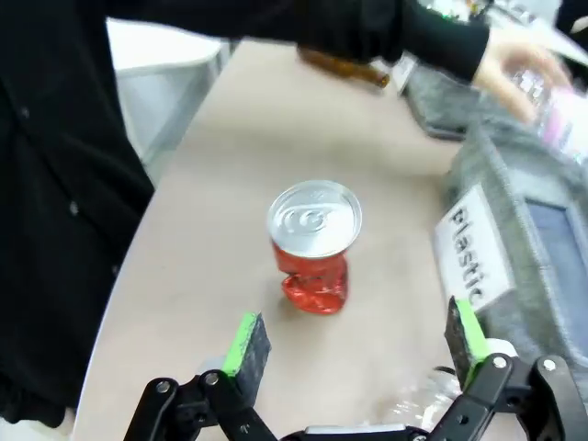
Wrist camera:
Operator: Tell me how far into the scene the spot at pixel (91,107) sits, measured from the camera. In centimetres, please. Digits only.
Robot: 27.9
Operator: How far does the spot at pixel (348,241) lie from the point of view of this shot (centimetres)? Digits only.
Robot: 17.9
Operator: What's the depth of the spot at pixel (95,193) in this frame (centimetres)? Digits only.
Robot: 30.5
Operator: If you measured from the camera, how much farther would the spot at pixel (471,88) be than the spot at pixel (387,24) (centimetres)? Digits only.
Robot: 10.4
Operator: What's the depth of the spot at pixel (189,296) in this frame (centimetres)? Digits only.
Robot: 28.9
Operator: depth of the spot at pixel (405,216)
In centimetres, please. Digits only.
Robot: 34.5
Operator: Estimate the distance that separates the spot at pixel (189,296) and the spot at pixel (348,241). In centimetres, please. Digits only.
Robot: 17.5
